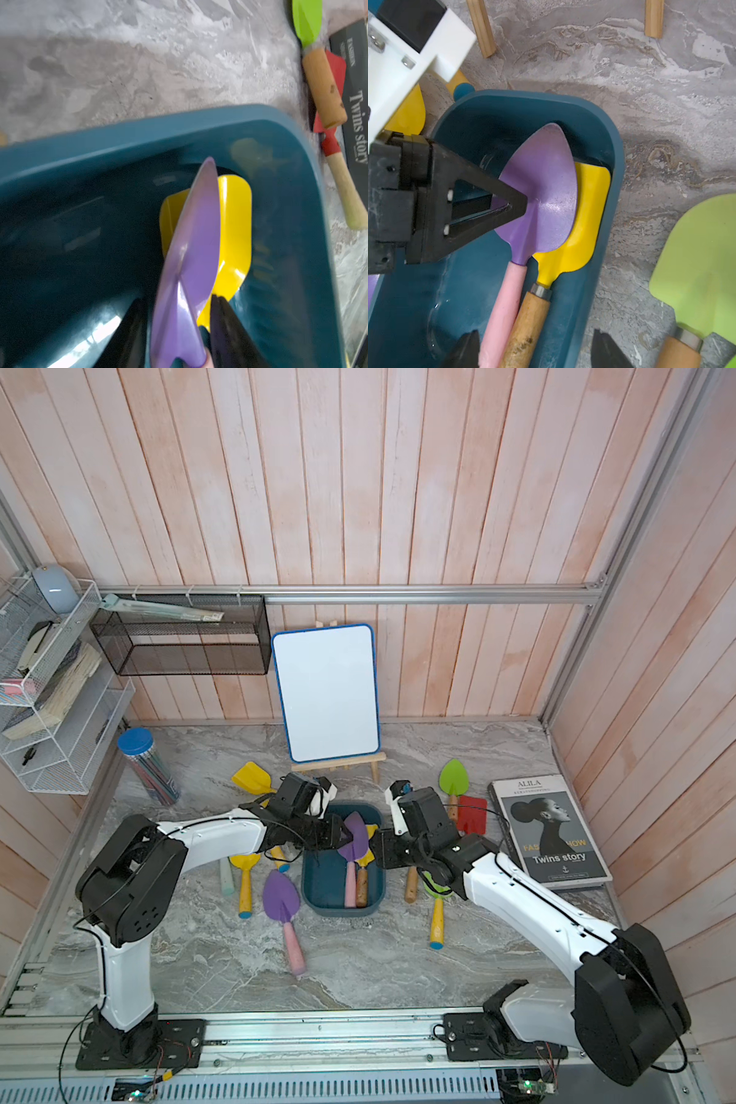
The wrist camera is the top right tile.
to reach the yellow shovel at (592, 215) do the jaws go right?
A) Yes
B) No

A

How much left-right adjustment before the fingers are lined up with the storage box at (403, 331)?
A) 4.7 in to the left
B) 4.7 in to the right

A

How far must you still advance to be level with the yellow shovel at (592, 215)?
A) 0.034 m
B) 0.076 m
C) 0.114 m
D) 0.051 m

C

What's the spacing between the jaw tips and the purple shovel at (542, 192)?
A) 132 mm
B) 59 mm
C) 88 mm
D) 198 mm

A

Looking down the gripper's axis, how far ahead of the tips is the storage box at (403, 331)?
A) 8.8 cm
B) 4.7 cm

A

